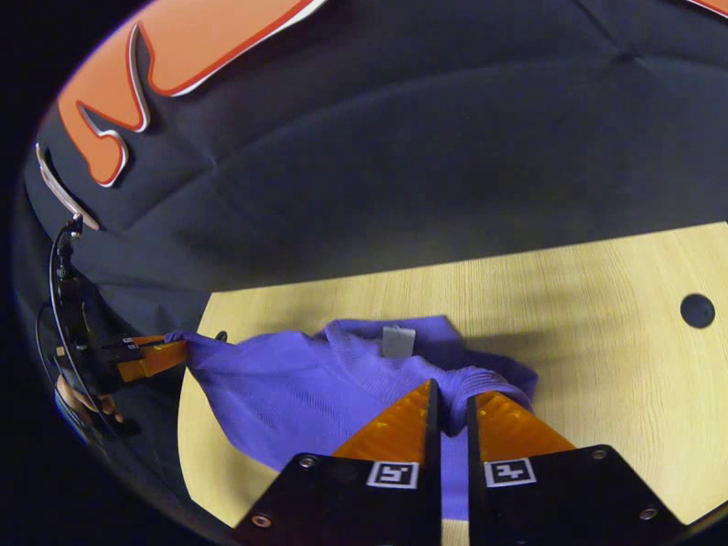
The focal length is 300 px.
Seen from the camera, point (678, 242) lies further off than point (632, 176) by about 6.5 cm.
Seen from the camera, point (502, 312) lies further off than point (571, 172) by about 15.1 cm.
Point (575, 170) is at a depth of 18.7 cm.
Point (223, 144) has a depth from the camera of 20.6 cm.
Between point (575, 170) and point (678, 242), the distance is 27.7 cm.
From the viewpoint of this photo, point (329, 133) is 19.3 cm away.
